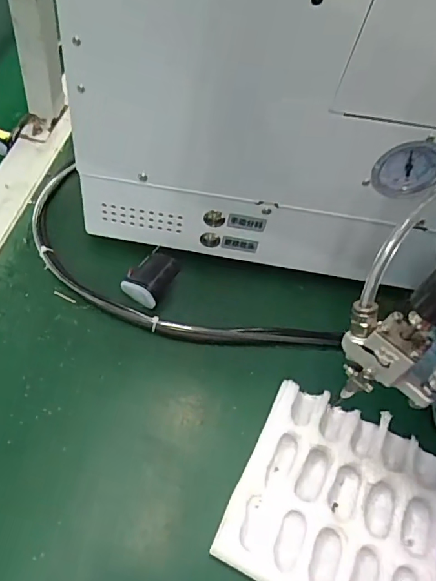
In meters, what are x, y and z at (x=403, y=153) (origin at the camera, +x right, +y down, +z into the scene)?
(0.115, -0.086, 0.332)

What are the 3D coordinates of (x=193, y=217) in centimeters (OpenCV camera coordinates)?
(-2.3, -5.8, 39.6)

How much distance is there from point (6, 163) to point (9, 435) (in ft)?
0.96

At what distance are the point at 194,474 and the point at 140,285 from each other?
15.3 centimetres

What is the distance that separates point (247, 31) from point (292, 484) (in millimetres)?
270

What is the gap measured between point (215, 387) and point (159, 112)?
204mm

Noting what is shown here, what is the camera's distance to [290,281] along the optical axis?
17.21 inches

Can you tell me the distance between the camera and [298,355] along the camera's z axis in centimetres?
39.5

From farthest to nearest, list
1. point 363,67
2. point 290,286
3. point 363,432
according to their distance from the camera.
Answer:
1. point 290,286
2. point 363,432
3. point 363,67

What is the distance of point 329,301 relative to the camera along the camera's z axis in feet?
1.44

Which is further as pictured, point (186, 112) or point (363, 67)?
point (186, 112)

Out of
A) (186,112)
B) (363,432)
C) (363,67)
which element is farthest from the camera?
(363,432)

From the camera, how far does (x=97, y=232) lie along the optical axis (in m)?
0.42

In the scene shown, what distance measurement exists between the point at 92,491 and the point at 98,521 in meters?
0.02

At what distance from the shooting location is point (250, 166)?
349mm

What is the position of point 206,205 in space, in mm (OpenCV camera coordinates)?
(-12, -66, 383)

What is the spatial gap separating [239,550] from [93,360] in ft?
0.56

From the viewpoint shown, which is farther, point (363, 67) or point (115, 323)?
point (115, 323)

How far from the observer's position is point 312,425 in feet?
1.12

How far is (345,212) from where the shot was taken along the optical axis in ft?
1.23

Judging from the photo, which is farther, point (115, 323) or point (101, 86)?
point (115, 323)

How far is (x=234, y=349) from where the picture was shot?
0.39 meters

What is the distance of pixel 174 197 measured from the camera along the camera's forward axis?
0.38m
